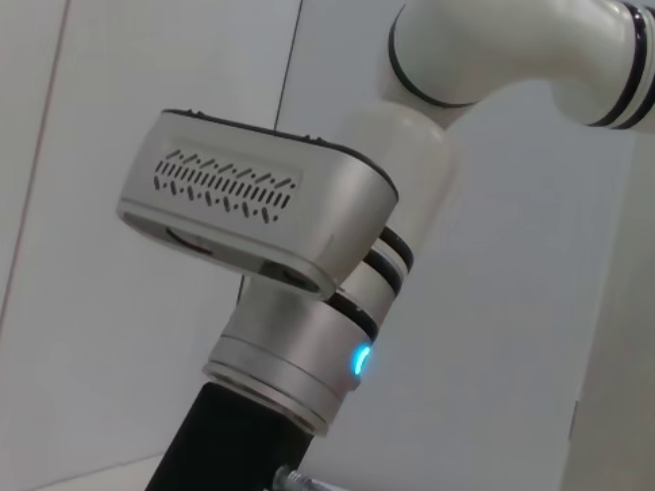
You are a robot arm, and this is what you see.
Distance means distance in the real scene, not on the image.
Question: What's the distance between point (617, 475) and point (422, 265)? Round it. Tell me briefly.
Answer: I'd say 84 centimetres.

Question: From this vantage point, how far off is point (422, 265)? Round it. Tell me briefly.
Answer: It's roughly 90 centimetres from the lens.

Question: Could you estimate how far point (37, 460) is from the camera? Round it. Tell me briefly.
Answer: 68 centimetres, roughly.

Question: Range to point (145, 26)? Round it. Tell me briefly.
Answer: It's roughly 68 centimetres from the lens.

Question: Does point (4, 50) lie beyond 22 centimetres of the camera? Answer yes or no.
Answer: Yes.

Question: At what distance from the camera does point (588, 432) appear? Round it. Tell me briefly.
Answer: That's 152 centimetres.

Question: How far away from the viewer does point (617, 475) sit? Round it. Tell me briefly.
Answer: 152 centimetres.

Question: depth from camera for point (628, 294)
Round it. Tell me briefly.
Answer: Maybe 152 centimetres.

